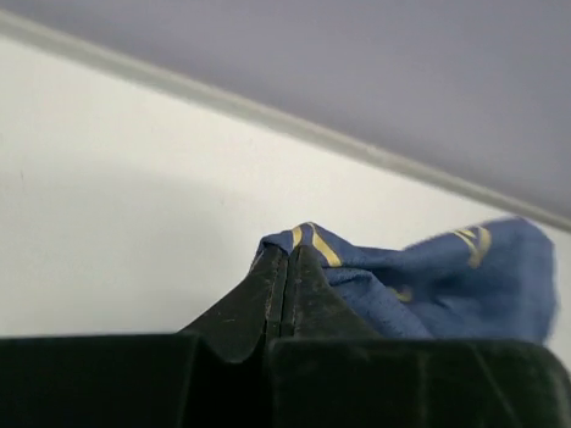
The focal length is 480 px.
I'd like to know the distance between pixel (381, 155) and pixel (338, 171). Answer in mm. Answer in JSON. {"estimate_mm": 95}
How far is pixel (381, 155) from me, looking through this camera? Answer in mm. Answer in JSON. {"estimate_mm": 652}
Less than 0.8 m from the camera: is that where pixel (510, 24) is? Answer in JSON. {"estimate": true}
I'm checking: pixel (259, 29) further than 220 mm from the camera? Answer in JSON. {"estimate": true}
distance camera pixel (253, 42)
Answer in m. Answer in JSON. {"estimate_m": 0.493}
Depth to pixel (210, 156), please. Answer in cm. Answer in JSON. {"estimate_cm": 49.9}
